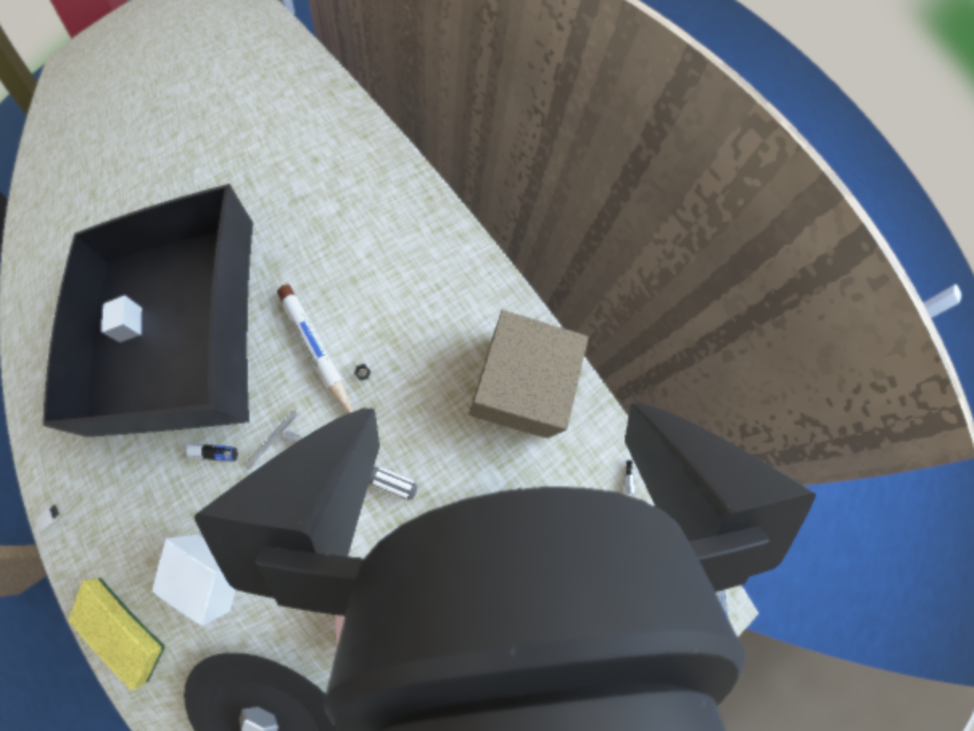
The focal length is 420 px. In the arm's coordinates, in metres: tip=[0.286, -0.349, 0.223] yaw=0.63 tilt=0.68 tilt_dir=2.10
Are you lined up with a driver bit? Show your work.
Driver bit: pixel (271, 440)
Where the gripper would land if lowered vertically: (466, 458)
Offset right in the image ≈ -0.171 m
Offset up in the image ≈ 0.008 m
Image right, in the arm's axes = (cos(yaw), sin(yaw)) = (cos(0.63), sin(0.63)) = (0.808, 0.589)
Image up, in the arm's axes = (-sin(yaw), cos(yaw)) = (-0.589, 0.808)
Move = offset right · image right + offset up · image up = -0.171 · (0.808, 0.589) + 0.008 · (-0.589, 0.808) = (-0.143, -0.094) m
Goal = tip + move = (0.286, -0.349) + (-0.143, -0.094) = (0.143, -0.443) m
Distance to move = √((-0.143)² + (-0.094)²) = 0.171 m
Lined up (within 0.02 m)? 0.171 ≥ 0.02, so no
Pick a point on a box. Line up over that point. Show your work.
Box: pixel (530, 375)
Where the gripper would land if lowered vertically: (466, 458)
Offset right in the image ≈ 0.045 m
Offset up in the image ≈ 0.058 m
Image right, in the arm's axes = (cos(yaw), sin(yaw)) = (cos(0.63), sin(0.63)) = (0.808, 0.589)
Image up, in the arm's axes = (-sin(yaw), cos(yaw)) = (-0.589, 0.808)
Move = offset right · image right + offset up · image up = 0.045 · (0.808, 0.589) + 0.058 · (-0.589, 0.808) = (0.002, 0.073) m
Goal = tip + move = (0.286, -0.349) + (0.002, 0.073) = (0.288, -0.276) m
Distance to move = √(0.002² + 0.073²) = 0.073 m
Lined up before moving (within 0.02 m)? 0.073 ≥ 0.02, so no
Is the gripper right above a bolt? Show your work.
Bolt: pixel (628, 479)
Where the gripper would land if lowered vertically: (466, 458)
Offset right in the image ≈ 0.142 m
Offset up in the image ≈ -0.024 m
Image right, in the arm's axes = (cos(yaw), sin(yaw)) = (cos(0.63), sin(0.63)) = (0.808, 0.589)
Image up, in the arm's axes = (-sin(yaw), cos(yaw)) = (-0.589, 0.808)
Move = offset right · image right + offset up · image up = 0.142 · (0.808, 0.589) + (-0.024) · (-0.589, 0.808) = (0.129, 0.064) m
Goal = tip + move = (0.286, -0.349) + (0.129, 0.064) = (0.415, -0.285) m
Distance to move = √(0.129² + 0.064²) = 0.144 m
Lined up (within 0.02 m)? 0.144 ≥ 0.02, so no
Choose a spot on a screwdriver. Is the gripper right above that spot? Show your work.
Screwdriver: pixel (379, 479)
Where the gripper would land if lowered vertically: (466, 458)
Offset right in the image ≈ -0.072 m
Offset up in the image ≈ -0.018 m
Image right, in the arm's axes = (cos(yaw), sin(yaw)) = (cos(0.63), sin(0.63)) = (0.808, 0.589)
Image up, in the arm's axes = (-sin(yaw), cos(yaw)) = (-0.589, 0.808)
Move = offset right · image right + offset up · image up = -0.072 · (0.808, 0.589) + (-0.018) · (-0.589, 0.808) = (-0.048, -0.057) m
Goal = tip + move = (0.286, -0.349) + (-0.048, -0.057) = (0.238, -0.406) m
Distance to move = √((-0.048)² + (-0.057)²) = 0.075 m
Lined up (within 0.02 m)? 0.075 ≥ 0.02, so no
